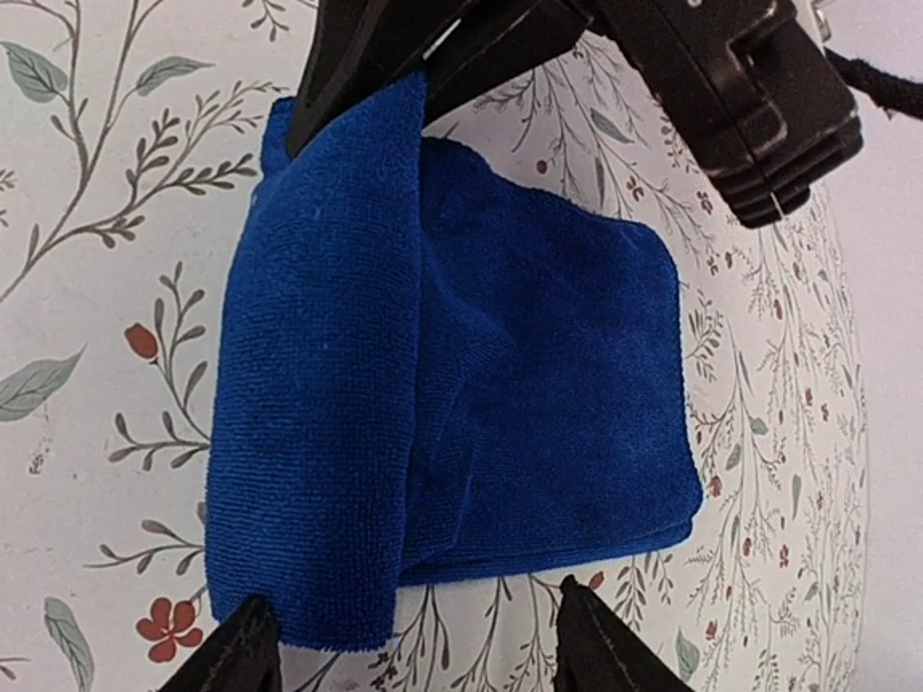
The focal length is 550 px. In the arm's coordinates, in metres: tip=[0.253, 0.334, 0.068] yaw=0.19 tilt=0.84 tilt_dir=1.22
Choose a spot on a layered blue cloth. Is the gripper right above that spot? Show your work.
Layered blue cloth: pixel (449, 398)
Going straight down, the gripper lands at: (390, 605)
Gap right in the picture ≈ 0.038 m
Gap up in the picture ≈ 0.051 m
Picture right, in the arm's axes = (cos(yaw), sin(yaw)) = (cos(0.19), sin(0.19)) = (0.982, 0.189)
Picture up, in the arm's axes = (-sin(yaw), cos(yaw)) = (-0.189, 0.982)
Move = gap right * picture right + gap up * picture up = 0.038 * (0.982, 0.189) + 0.051 * (-0.189, 0.982) = (0.028, 0.057) m
New position = tip + move = (0.253, 0.334) + (0.028, 0.057) = (0.281, 0.391) m
Distance to move = sqrt(0.028^2 + 0.057^2) = 0.064 m
Lined up (within 0.02 m)? 0.064 >= 0.02, so no
